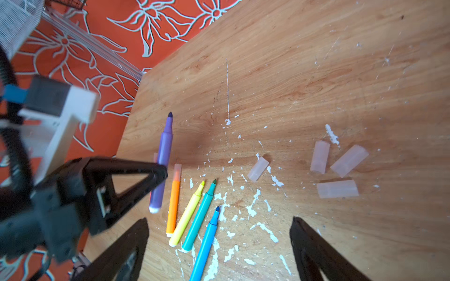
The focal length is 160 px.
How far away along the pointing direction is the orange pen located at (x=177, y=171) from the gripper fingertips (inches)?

About 8.7 inches.

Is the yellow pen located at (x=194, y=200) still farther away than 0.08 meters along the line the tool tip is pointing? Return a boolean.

true

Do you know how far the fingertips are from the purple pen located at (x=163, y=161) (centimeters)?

That's about 16.2 centimeters.

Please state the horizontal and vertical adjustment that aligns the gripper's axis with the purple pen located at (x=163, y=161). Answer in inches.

Aligning the claw with the purple pen located at (x=163, y=161) in gripper coordinates takes 3.4 inches to the left and 1.8 inches down.

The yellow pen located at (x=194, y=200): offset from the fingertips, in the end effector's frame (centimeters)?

Move the gripper 5.0 centimeters to the left, 14.2 centimeters down and 15.0 centimeters forward.

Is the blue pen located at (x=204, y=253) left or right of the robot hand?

Left!

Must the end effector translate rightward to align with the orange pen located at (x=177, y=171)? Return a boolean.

false

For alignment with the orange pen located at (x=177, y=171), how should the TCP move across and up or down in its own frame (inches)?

In the end effector's frame, pointing the fingers straight at the orange pen located at (x=177, y=171) calls for a shift of 3.9 inches to the left and 5.3 inches down.

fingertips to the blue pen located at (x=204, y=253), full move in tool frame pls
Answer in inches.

Using the gripper's own axes, the move from the fingertips to the blue pen located at (x=204, y=253) is 1.0 inches to the left, 6.8 inches down and 3.2 inches forward.

